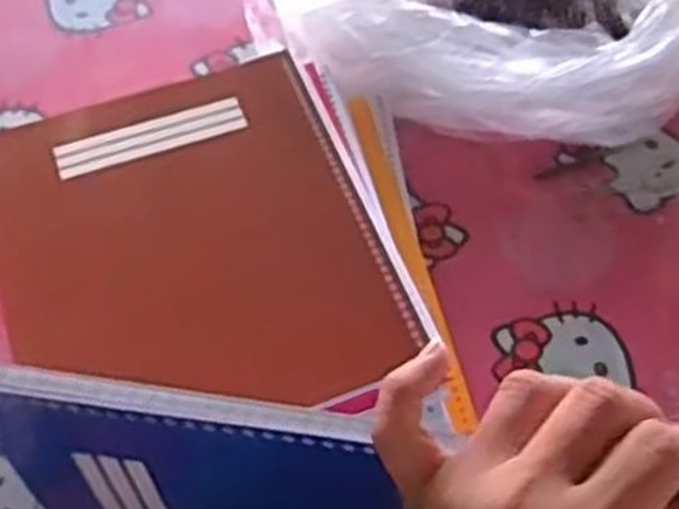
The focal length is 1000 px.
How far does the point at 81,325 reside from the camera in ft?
1.805

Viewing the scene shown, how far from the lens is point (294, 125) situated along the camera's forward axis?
613 millimetres

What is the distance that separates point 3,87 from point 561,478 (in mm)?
558

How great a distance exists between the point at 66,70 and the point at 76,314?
234 mm

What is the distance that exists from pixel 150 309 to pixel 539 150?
266 mm

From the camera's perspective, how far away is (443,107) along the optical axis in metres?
0.654

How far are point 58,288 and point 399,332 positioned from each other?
0.188 meters

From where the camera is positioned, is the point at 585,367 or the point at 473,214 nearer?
the point at 585,367

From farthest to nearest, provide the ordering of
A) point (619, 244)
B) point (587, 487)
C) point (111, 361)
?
point (619, 244), point (111, 361), point (587, 487)

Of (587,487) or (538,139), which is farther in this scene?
(538,139)

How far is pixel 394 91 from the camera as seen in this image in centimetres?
65.8

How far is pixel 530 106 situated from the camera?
2.119 feet

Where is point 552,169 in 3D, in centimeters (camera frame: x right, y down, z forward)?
(13.7, -5.5, 63.5)

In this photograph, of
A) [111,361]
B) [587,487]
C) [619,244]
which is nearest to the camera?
[587,487]

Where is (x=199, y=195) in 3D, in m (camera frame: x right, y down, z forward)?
(-0.081, -0.035, 0.599)

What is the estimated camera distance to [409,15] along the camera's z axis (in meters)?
0.653

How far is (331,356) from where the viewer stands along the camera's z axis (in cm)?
52.9

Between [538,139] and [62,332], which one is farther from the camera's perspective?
[538,139]

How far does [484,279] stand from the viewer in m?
0.588

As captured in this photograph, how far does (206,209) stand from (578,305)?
223 mm

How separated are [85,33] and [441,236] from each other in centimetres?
31.4

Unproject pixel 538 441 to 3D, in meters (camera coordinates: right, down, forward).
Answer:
(0.056, 0.052, 0.276)

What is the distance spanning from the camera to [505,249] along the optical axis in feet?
1.969
